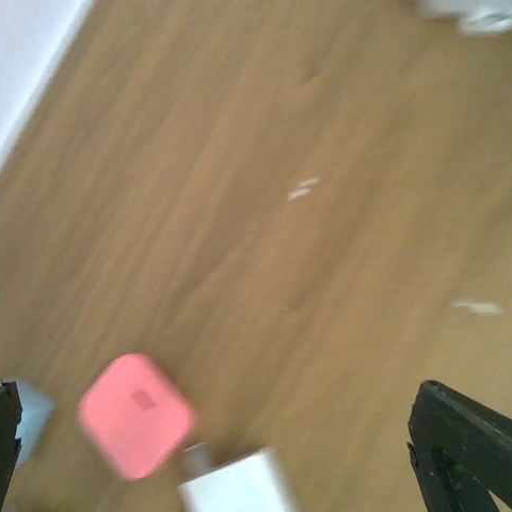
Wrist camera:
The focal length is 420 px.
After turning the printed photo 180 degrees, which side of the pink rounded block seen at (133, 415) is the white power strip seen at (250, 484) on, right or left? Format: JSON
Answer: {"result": "left"}
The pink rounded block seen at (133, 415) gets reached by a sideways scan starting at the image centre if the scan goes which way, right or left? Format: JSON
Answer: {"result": "left"}
